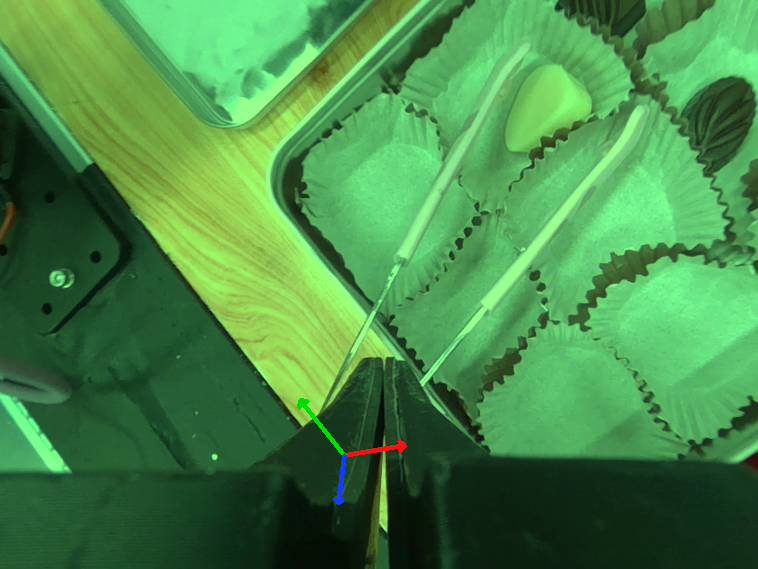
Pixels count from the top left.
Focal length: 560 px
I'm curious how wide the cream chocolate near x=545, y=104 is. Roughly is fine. To grasp the cream chocolate near x=545, y=104, the gripper must open about 0.02 m.
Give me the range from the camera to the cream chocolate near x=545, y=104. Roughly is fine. Judging by eye, the cream chocolate near x=545, y=104 is 0.21 m from the camera.
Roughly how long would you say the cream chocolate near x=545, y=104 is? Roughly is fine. Based on the photo, the length of the cream chocolate near x=545, y=104 is estimated at 0.03 m.
